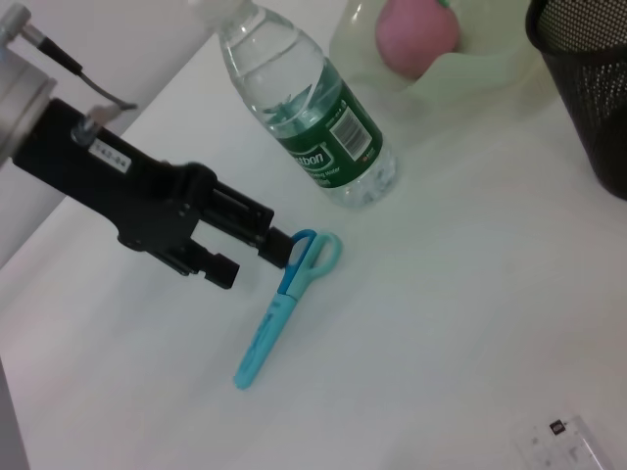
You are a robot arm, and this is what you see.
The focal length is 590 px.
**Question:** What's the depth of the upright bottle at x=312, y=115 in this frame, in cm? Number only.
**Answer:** 36.6

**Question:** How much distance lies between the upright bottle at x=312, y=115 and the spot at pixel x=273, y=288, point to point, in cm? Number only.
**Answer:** 13.4

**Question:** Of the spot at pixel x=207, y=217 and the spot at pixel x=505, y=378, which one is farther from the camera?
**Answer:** spot at pixel x=207, y=217

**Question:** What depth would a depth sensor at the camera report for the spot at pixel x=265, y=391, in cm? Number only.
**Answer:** 37.8

